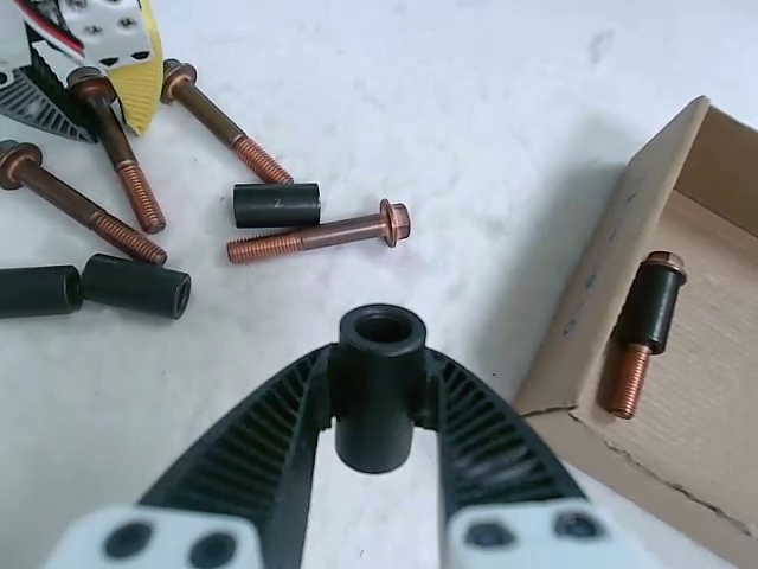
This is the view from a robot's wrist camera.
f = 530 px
Query: wondering how long the sleeve is
I need it in m. Format: JSON
Result: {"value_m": 0.042}
Query: Tell me the distance from the camera to the sleeve. I need it in m. Format: JSON
Result: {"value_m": 0.121}
Query: gripper aperture needed for the sleeve? I need it in m. Format: JSON
Result: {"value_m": 0.022}
